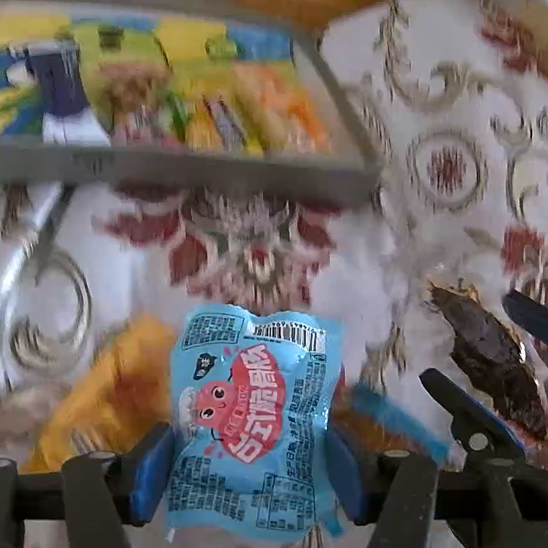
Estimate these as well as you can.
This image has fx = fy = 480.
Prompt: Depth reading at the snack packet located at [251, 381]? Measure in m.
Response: About 0.153 m.

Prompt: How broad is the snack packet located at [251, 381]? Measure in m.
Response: About 0.047 m.

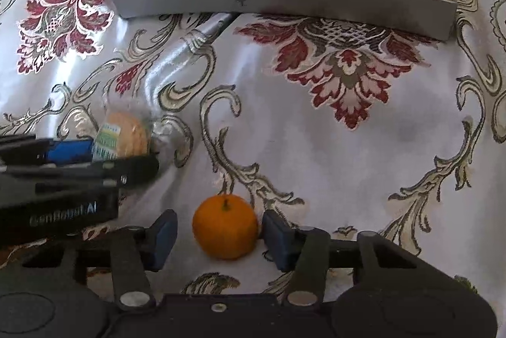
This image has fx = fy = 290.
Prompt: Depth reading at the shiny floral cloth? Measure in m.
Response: About 0.175 m.

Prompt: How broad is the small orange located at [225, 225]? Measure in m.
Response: About 0.034 m.

